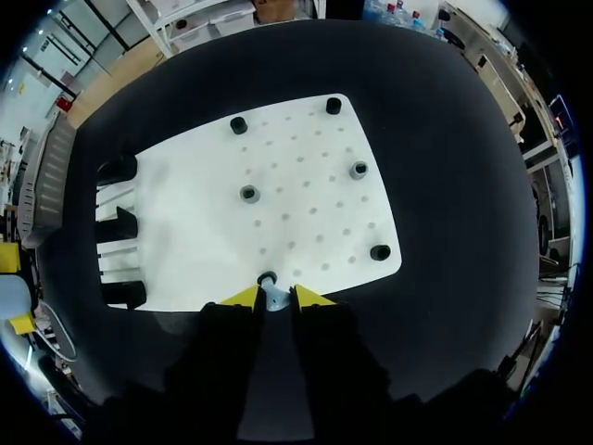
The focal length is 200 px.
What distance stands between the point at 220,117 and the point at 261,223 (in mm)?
110

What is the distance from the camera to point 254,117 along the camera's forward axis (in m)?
0.150

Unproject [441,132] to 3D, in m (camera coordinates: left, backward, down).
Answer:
(-0.166, -0.143, -0.089)

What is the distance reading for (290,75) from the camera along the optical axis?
0.531 feet

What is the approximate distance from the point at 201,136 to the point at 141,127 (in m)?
0.106

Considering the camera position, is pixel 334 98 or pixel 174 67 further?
pixel 174 67

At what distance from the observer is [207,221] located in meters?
0.140

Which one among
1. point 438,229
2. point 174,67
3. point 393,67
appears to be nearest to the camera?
point 438,229

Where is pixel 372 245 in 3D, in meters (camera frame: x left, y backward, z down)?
(-0.063, -0.129, 0.021)

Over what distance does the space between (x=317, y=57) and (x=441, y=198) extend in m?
0.195

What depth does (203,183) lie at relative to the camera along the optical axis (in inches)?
5.68

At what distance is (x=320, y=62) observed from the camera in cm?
16.3

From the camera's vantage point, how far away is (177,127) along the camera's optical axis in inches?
6.39

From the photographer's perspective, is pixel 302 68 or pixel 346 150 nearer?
pixel 346 150

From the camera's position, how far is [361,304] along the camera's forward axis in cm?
12.9

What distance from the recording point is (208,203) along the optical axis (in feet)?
0.464

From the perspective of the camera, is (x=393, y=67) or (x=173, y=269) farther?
(x=393, y=67)

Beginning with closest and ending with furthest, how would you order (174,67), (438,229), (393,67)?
(438,229), (393,67), (174,67)

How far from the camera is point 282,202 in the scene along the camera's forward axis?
13.7 centimetres

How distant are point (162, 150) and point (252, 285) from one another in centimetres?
14.7

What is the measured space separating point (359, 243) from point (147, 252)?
0.174 metres

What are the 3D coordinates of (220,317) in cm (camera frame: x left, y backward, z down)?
(3.2, -8.6, 5.1)

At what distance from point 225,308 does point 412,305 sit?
0.472 feet
